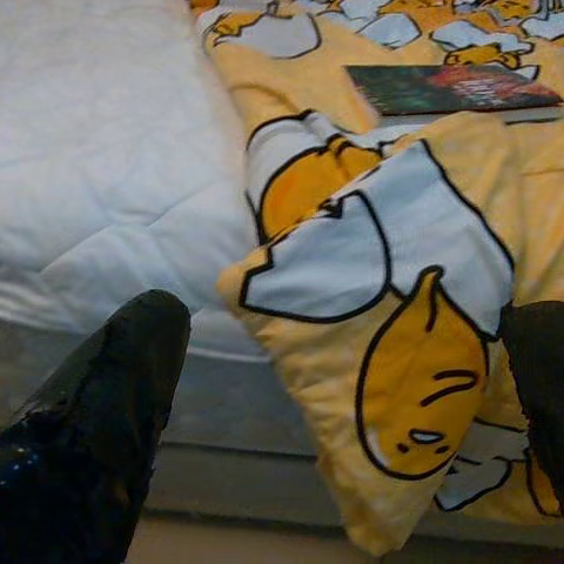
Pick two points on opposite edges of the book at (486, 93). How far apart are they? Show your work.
Physical size ~ 19.2 cm
Edge pixels: (363, 95), (556, 93)
Apparent size = sqrt((556 - 363)**2 + (95 - 93)**2) = 193 px
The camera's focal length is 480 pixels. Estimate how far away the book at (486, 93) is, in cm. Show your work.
Distance = focal length * physical size / apparent size = 480 * 19.2 / 193 = 47.8 cm
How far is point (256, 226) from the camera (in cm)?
37.9
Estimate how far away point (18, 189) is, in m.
0.431
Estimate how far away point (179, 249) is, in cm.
40.0
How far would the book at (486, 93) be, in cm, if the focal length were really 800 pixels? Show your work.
Distance = focal length * physical size / apparent size = 800 * 19.2 / 193 = 79.6 cm
